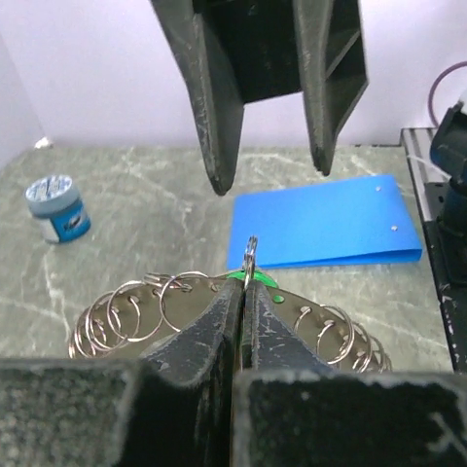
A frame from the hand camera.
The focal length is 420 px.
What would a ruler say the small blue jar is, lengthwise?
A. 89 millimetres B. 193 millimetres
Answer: A
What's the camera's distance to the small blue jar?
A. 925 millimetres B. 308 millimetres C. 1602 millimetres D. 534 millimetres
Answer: D
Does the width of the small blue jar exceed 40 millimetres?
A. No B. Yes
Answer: B
